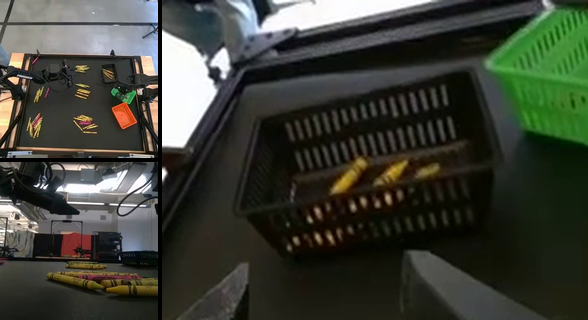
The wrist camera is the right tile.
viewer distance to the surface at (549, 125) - 412 mm
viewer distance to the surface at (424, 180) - 345 mm
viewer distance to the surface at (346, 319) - 339 mm
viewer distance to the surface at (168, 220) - 439 mm
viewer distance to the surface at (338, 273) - 367 mm
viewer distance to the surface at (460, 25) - 563 mm
